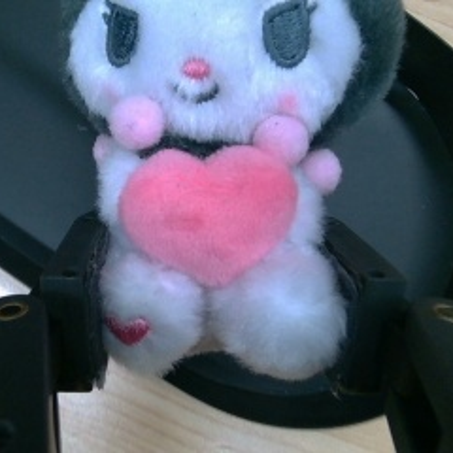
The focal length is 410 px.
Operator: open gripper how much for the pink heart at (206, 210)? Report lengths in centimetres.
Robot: 2.5 cm
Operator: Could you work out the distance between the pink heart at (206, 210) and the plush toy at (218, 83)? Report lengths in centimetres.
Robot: 1.9 cm
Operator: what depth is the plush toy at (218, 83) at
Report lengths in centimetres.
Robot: 6.2 cm
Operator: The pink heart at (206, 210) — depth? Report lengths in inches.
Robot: 2.4 in
